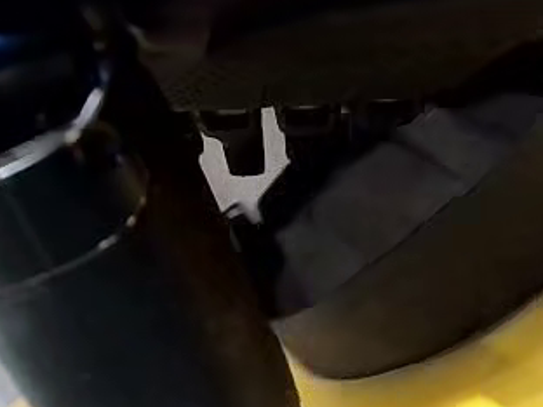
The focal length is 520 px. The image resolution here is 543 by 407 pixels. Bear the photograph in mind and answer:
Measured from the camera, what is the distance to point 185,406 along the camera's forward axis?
0.199 ft

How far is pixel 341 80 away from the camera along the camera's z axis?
0.227 feet

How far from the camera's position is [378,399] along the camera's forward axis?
18.1 centimetres

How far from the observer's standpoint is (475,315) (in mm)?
176

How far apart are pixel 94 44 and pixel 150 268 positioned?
0.02 meters

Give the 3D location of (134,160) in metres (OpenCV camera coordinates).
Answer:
(-0.014, -0.004, 0.056)

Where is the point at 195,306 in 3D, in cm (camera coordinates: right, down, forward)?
(-0.9, 1.2, 6.1)

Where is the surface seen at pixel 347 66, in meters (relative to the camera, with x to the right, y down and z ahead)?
(0.009, -0.016, 0.066)

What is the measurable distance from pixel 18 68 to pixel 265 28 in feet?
0.09

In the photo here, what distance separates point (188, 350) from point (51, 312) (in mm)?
16

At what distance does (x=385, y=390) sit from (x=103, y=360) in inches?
5.81

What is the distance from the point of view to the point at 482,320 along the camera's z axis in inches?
6.92

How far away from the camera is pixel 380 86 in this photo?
0.07 m

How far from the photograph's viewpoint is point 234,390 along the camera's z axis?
64 millimetres

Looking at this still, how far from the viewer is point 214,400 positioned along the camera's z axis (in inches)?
2.46

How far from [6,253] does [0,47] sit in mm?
21

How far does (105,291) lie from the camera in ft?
0.18
